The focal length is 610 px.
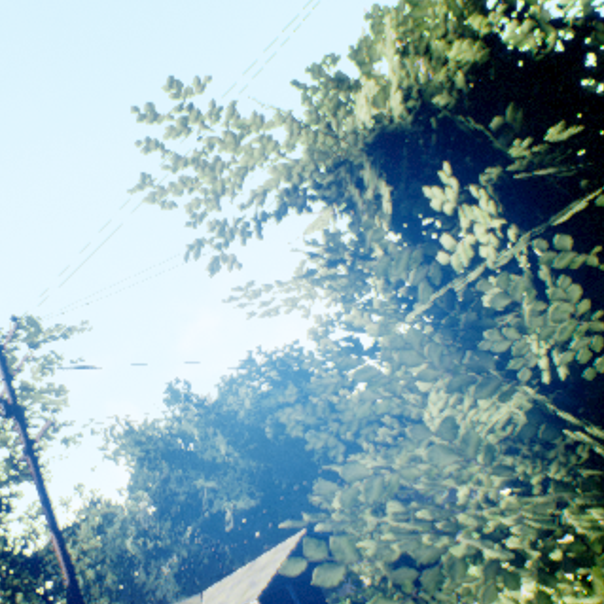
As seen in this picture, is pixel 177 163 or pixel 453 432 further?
pixel 177 163

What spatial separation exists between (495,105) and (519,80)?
0.17 meters

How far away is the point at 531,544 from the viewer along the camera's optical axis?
2.31 meters

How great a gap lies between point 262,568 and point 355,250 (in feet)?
109

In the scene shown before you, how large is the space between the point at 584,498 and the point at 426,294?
0.92 m

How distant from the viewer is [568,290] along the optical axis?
158 cm

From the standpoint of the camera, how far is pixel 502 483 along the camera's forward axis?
308 centimetres

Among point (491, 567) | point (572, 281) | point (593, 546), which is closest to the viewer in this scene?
point (491, 567)

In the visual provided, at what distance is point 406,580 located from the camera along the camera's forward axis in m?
2.21

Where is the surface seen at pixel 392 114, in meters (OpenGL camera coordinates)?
(0.38, 0.84, -2.93)

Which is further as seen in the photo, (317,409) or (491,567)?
(317,409)

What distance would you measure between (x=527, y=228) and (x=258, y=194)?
1.26m

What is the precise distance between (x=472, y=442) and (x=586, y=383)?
0.48 meters

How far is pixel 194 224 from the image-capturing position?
10.8 feet

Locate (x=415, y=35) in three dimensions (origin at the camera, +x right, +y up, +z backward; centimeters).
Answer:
(45, 114, -283)

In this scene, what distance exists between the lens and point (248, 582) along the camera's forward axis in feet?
106

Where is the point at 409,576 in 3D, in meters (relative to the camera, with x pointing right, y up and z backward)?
(0.37, -0.98, -2.22)

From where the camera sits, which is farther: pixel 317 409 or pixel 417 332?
pixel 317 409

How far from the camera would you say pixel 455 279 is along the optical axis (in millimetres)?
2861

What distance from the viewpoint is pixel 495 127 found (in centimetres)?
264

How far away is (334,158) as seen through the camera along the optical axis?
3055 mm

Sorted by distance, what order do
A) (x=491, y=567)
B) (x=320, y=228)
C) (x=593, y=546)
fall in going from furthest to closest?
(x=320, y=228) → (x=593, y=546) → (x=491, y=567)

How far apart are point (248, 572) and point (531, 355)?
119 ft
